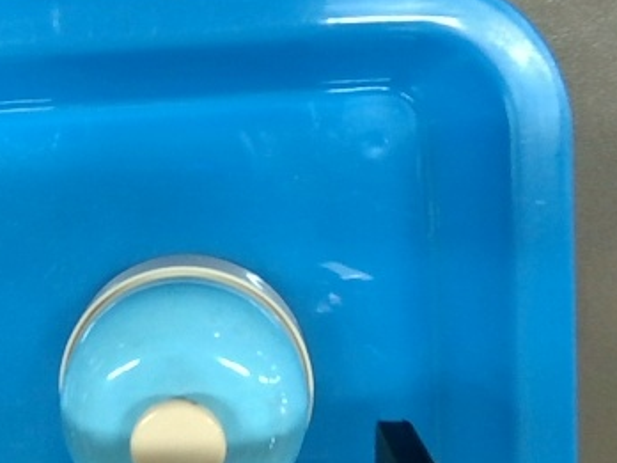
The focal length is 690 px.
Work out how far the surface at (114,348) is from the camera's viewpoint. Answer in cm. 15.2
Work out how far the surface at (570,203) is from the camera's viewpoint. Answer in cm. 16.0
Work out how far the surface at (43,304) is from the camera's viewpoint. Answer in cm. 17.7
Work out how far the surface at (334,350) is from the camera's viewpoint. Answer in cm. 18.8
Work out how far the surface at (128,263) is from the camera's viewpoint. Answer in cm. 17.9
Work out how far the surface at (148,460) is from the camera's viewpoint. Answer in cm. 14.7
